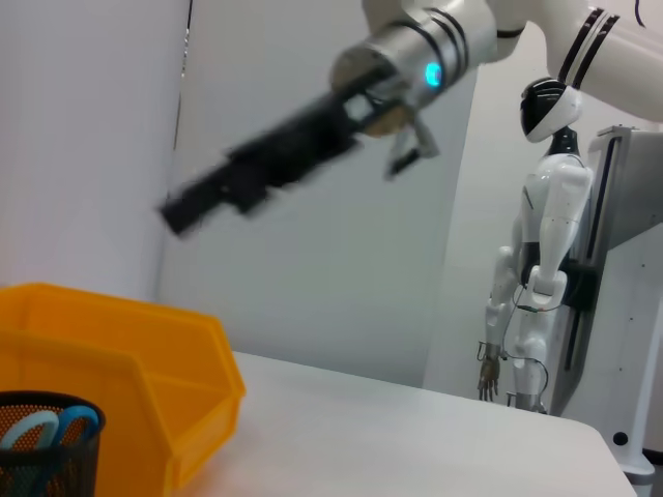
### Depth-wise, the pen holder or the spot at pixel (585,415): which comes first?
The pen holder

### Compute the norm of the vector from the spot at pixel (305,425) to the white humanoid at (549,260). (in cm) Round it.
136 cm

### Where in the image do you see a yellow bin, and how far from the camera (in cm)?
(125,362), 42 cm

### In this picture, how far from the camera is the spot at pixel (237,285) in cm? Round it.
90 cm

### Okay, the spot at pixel (482,355) versus the spot at pixel (568,350): which one's closer to the camera?
The spot at pixel (568,350)

